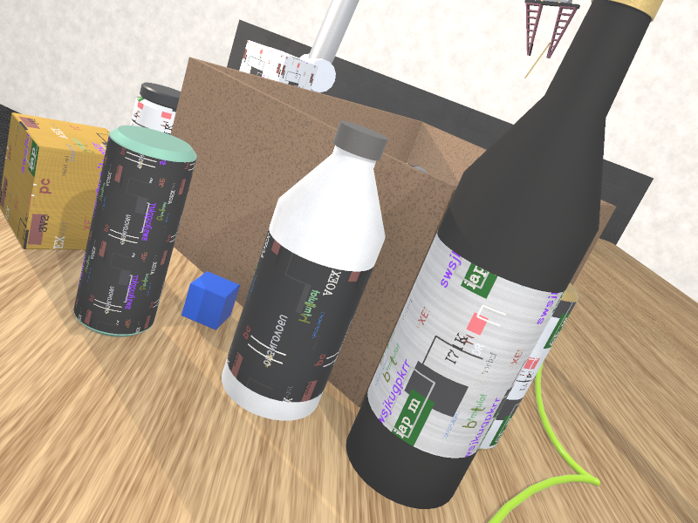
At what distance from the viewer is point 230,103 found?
0.47 meters

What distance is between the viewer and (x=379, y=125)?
2.398 ft

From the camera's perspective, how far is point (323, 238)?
1.005 feet

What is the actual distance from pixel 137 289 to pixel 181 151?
0.10 meters

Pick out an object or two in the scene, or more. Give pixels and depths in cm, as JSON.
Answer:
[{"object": "bottle", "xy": [308, 281], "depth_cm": 31.6}, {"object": "box", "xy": [51, 180], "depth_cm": 41.9}]

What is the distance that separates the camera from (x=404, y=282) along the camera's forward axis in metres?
0.36

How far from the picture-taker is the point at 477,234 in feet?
0.90

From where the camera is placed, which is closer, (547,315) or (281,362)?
(547,315)

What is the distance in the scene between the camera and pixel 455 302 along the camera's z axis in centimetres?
28.3

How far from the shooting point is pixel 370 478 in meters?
0.33

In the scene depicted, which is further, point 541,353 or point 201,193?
point 201,193

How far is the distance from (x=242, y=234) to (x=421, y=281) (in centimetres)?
21.0

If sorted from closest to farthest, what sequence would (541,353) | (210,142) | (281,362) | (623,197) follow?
(281,362)
(541,353)
(210,142)
(623,197)

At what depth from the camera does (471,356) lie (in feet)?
0.94

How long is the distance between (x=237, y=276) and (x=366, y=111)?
1.069 feet

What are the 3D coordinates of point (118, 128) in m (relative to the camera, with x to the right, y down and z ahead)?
(-0.141, -0.081, 0.334)

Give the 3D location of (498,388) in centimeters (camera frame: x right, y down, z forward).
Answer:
(8.1, 6.9, 29.8)

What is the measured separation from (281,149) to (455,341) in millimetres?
223
